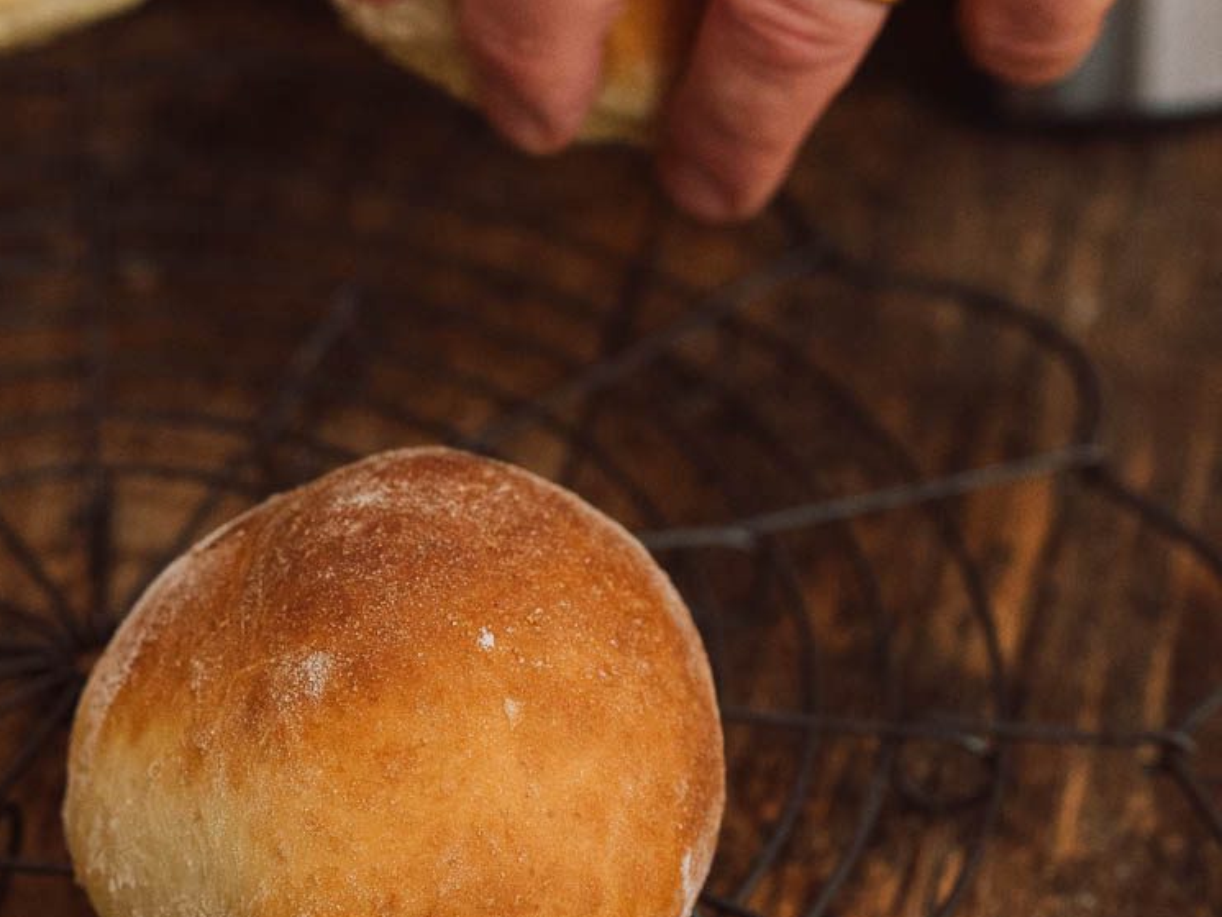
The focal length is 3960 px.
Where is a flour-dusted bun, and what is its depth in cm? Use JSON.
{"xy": [402, 766], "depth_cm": 52.9}
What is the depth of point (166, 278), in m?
0.710
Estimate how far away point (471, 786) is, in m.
0.529
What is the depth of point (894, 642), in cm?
63.2
